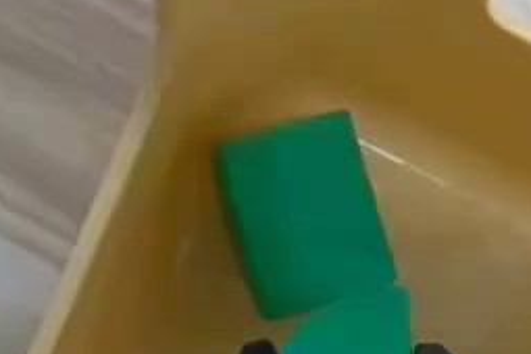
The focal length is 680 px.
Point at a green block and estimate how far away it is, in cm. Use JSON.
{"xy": [292, 182], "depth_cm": 13.9}
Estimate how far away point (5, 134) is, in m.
0.154
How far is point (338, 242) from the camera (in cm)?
14.1
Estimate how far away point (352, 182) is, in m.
0.141
